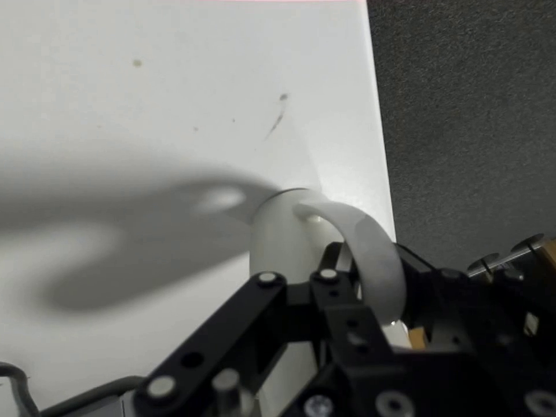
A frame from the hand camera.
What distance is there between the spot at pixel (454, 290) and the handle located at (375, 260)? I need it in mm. 31 mm.
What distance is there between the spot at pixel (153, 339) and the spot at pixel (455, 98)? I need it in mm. 1690 mm.
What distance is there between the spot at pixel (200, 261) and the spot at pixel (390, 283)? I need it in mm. 133 mm.
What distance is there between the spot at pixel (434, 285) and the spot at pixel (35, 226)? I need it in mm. 161 mm.
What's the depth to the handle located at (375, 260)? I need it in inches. 5.6 in.
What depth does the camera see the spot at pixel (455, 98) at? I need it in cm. 166.4 cm.
